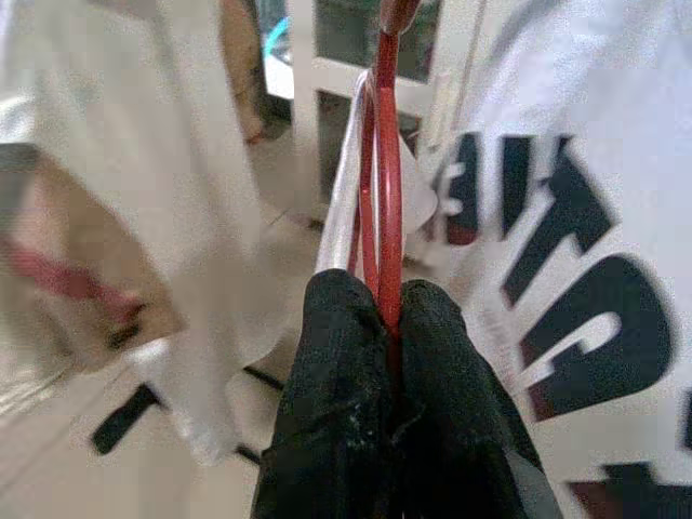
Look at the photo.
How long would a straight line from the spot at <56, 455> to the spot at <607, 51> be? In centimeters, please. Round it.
105
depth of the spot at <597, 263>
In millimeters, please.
246
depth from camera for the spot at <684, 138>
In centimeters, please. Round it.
20
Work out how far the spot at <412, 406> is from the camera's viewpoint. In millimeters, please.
65
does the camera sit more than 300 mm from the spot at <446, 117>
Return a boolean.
True
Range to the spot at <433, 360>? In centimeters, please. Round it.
7
